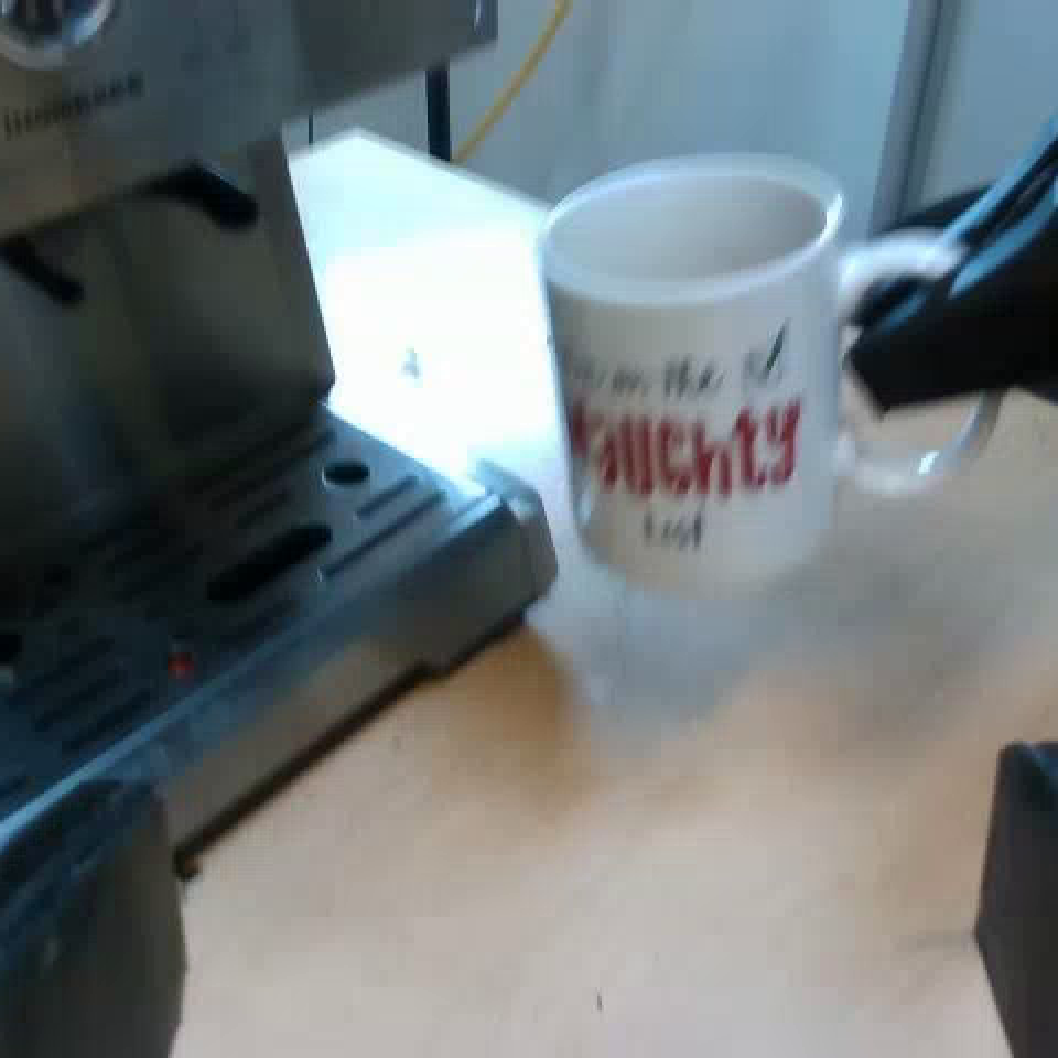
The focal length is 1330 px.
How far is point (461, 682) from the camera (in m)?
0.527
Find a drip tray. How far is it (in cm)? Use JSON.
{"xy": [199, 629], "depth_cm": 46.3}
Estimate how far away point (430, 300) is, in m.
0.759
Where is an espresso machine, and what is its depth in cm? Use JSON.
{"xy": [115, 556], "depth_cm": 49.2}
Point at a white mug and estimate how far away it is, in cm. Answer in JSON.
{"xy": [719, 340], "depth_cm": 33.0}
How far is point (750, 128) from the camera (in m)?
1.511
